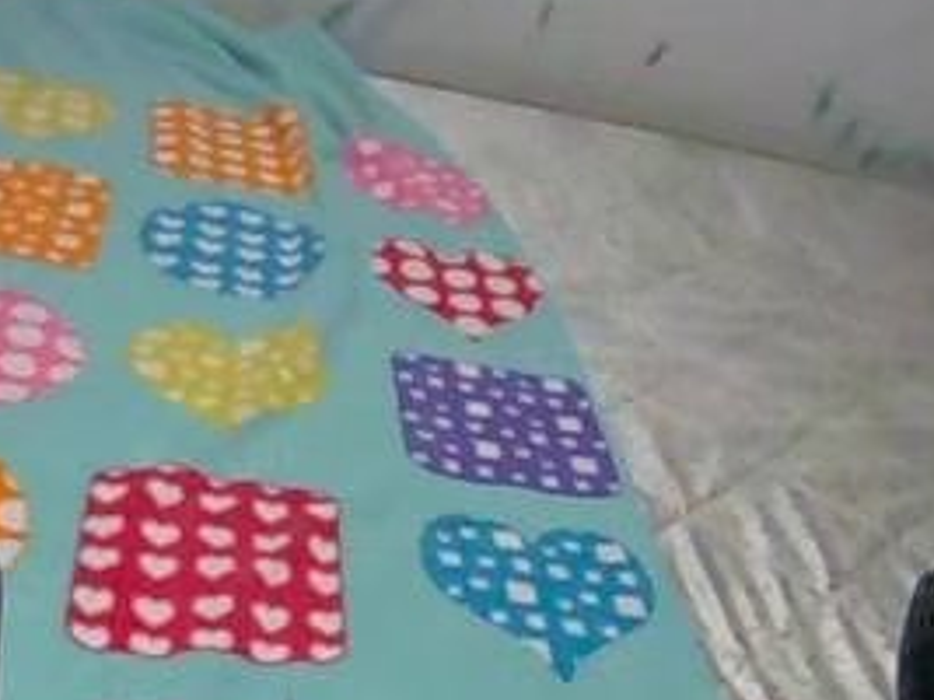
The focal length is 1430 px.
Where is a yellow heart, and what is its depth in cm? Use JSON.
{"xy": [225, 376], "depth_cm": 81.9}
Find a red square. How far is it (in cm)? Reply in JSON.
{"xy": [194, 565], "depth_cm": 68.1}
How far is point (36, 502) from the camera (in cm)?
69.0
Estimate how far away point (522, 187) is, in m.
1.18
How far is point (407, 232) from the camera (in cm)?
103.1
